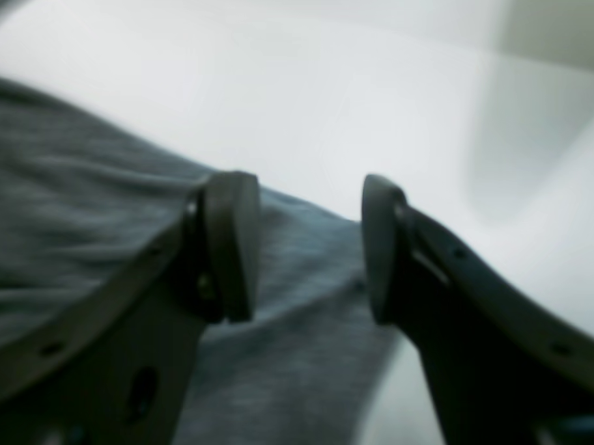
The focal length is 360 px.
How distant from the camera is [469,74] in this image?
0.280m

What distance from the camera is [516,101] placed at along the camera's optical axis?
11.53 inches

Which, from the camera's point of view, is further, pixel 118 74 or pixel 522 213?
pixel 522 213

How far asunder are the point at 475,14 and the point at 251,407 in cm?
34.0

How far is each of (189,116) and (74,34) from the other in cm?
7.0

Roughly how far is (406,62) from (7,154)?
0.250 meters

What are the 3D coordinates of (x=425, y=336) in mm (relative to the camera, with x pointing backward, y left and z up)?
(-81, -30, -26)

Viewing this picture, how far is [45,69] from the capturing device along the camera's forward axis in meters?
0.184

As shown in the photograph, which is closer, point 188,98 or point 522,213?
point 188,98

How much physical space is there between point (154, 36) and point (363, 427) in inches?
9.93

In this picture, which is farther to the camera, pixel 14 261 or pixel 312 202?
pixel 312 202

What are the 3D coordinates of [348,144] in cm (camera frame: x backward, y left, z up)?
(-23.2, -3.4, 5.1)

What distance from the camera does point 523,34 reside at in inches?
12.26

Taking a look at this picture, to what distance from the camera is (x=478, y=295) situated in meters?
0.064

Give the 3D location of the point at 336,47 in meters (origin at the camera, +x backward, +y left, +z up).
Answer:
(-0.243, -0.027, 0.119)

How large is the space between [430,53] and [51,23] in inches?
9.66

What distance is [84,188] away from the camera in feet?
0.592

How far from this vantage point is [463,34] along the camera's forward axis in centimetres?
28.7

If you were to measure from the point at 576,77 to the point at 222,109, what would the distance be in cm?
33.8

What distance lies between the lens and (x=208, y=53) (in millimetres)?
211

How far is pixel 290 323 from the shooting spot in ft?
0.659
